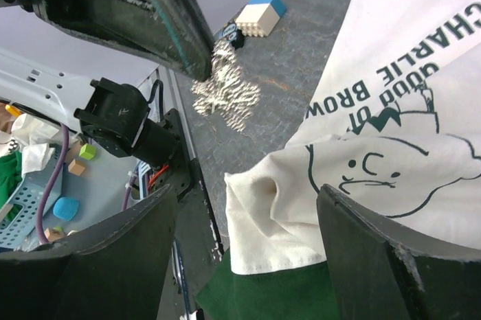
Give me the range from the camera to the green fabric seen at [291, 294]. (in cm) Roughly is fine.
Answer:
20
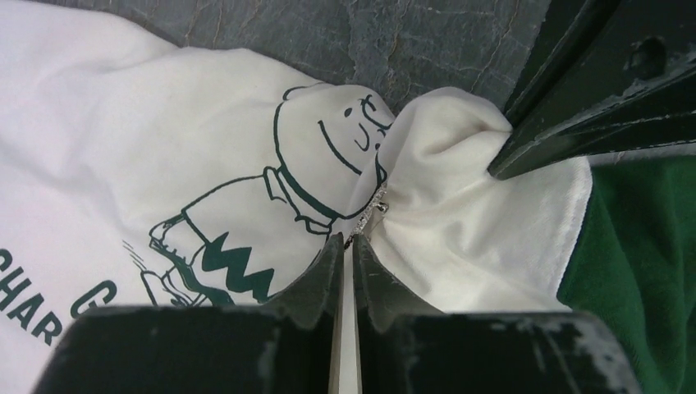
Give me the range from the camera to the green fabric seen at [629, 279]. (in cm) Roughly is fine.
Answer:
13
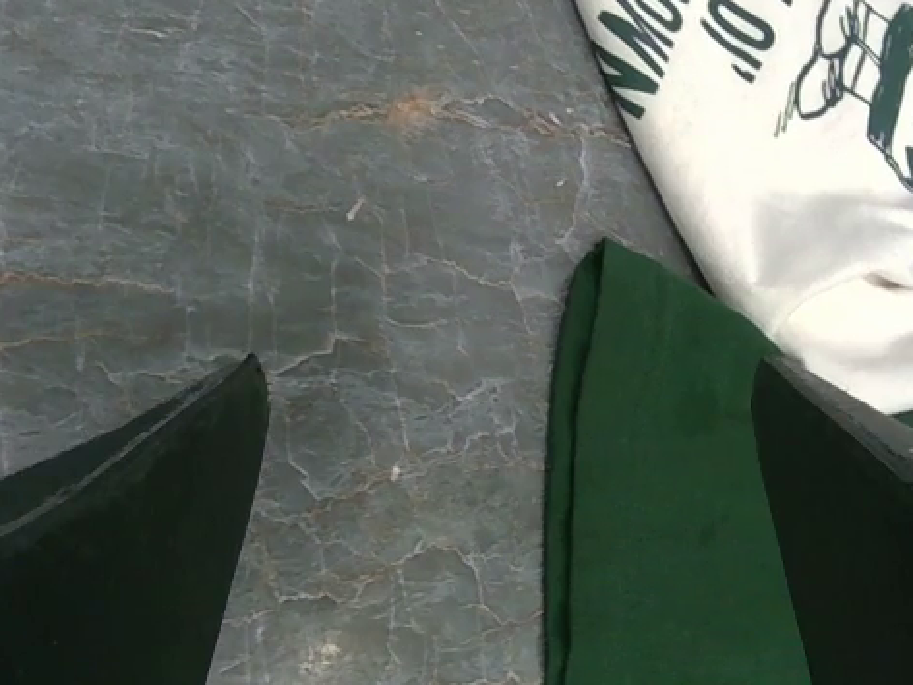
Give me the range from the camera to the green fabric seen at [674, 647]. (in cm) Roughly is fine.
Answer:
25
